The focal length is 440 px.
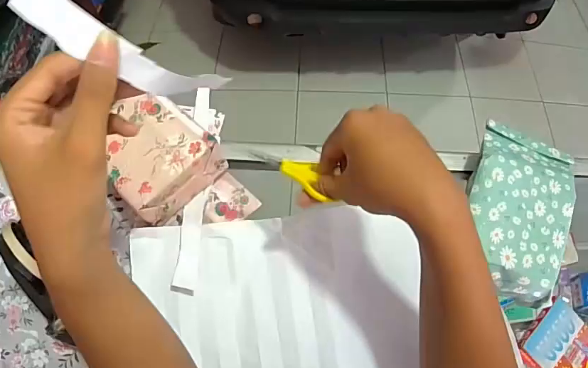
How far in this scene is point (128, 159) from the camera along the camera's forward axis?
18.81 inches

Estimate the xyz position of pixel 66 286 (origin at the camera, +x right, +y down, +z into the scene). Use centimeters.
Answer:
(-13.9, 6.7, 24.0)

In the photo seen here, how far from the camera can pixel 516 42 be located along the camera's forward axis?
76.02 inches

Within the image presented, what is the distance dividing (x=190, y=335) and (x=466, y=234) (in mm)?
314

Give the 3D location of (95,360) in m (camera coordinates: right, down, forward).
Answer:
(-0.141, 0.133, 0.278)

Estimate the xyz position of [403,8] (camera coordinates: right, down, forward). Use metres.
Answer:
(0.402, -0.608, 1.424)

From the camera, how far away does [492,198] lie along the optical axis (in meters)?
0.447

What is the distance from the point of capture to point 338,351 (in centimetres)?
45.0

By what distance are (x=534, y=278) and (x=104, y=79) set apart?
43.7 cm

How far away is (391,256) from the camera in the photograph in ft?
1.599

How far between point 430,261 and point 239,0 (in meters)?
1.340

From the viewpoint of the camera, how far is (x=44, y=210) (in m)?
0.216

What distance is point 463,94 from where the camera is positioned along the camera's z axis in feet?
6.012

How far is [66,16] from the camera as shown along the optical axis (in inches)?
8.46

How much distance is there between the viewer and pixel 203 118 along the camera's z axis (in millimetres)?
581

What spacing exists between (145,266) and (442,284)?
1.040 ft
